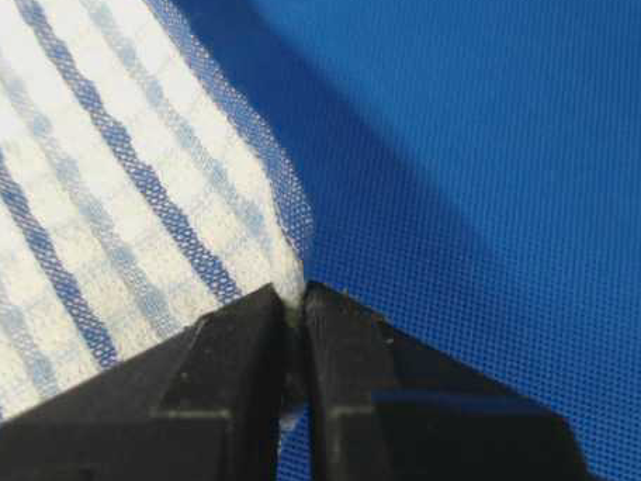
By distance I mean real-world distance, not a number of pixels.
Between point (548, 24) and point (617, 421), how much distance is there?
3.90 inches

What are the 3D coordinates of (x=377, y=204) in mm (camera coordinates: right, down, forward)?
(13, -8, 212)

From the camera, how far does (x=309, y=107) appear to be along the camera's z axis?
22.1cm

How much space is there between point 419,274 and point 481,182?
2.8 cm

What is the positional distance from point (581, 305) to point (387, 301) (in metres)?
0.043

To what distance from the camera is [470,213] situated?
21.2cm

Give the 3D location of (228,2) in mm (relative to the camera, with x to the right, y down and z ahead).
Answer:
(-23, -60, 232)

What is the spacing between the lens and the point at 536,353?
0.200 meters

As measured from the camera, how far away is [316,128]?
0.219 metres

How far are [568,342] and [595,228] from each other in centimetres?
2.8

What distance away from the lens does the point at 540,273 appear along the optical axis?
20.7cm

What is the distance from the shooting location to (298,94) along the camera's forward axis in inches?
8.76

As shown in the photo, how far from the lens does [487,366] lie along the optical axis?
0.199m

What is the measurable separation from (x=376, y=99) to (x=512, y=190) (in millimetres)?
39

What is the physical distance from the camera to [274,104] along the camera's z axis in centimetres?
22.1

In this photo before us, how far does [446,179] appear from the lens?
0.215 metres

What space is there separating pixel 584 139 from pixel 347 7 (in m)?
0.067

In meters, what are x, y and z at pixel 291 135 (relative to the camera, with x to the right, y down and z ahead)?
(-0.007, -0.025, 0.218)
